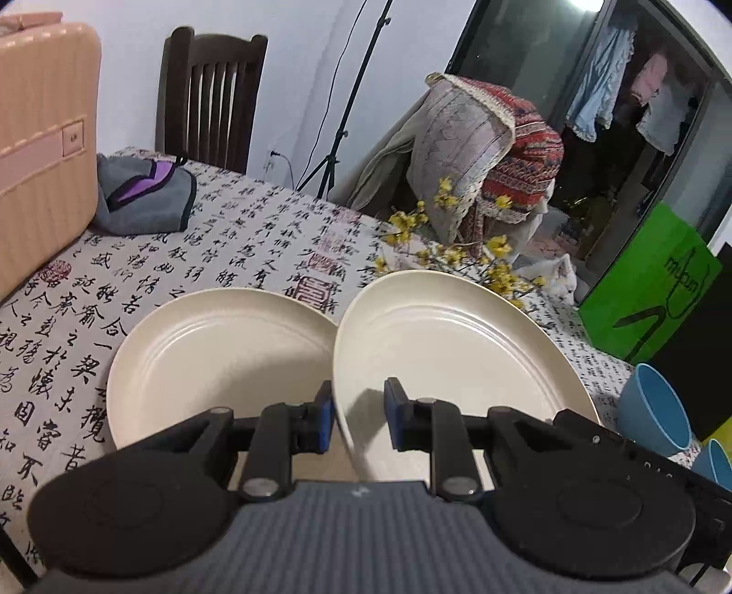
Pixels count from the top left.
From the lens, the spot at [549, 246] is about 315.9 centimeters away.
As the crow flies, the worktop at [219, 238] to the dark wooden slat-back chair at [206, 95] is 51.6 centimeters.
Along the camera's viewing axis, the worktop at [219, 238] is 37.8 centimeters out.
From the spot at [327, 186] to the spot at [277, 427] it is 169.1 centimeters.
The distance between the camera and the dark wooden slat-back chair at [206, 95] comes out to 62.8 centimeters.
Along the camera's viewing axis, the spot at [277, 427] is 8.5 centimeters out.
